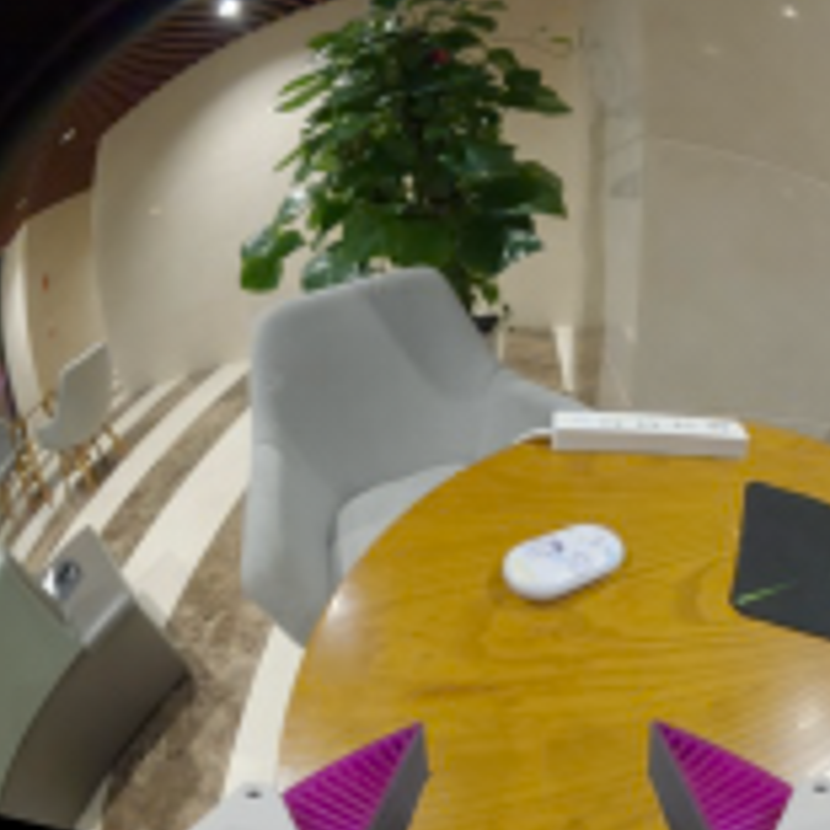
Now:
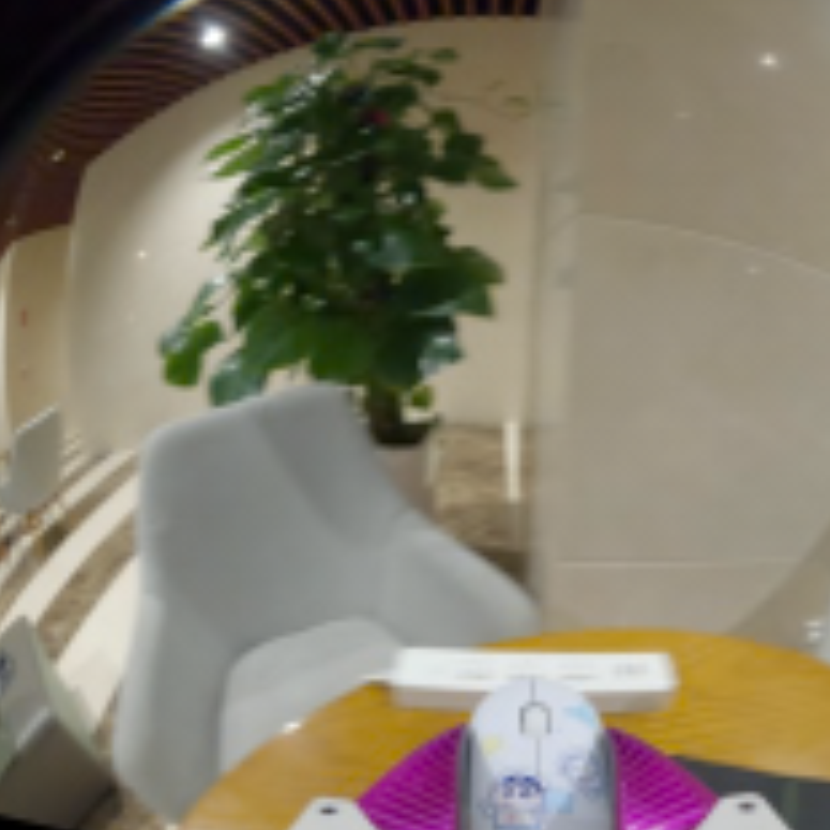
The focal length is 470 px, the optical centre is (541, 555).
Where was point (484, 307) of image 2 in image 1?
[558, 208]
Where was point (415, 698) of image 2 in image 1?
[565, 442]
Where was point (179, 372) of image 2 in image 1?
[255, 278]
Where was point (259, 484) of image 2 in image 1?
[368, 348]
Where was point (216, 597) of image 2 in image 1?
[327, 447]
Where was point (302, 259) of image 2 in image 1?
[385, 171]
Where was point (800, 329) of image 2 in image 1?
[824, 232]
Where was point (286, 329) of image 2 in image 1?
[377, 227]
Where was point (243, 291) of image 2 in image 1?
[319, 204]
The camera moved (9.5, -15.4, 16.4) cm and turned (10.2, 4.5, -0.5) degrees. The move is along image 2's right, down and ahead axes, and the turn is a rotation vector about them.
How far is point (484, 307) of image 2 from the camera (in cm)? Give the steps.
Same point in image 1: (558, 208)
Lens distortion: too large to triangulate
Depth ≈ 96.0 cm
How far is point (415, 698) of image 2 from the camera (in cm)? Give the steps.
Same point in image 1: (565, 442)
Lens distortion: too large to triangulate
Depth ≈ 37.7 cm
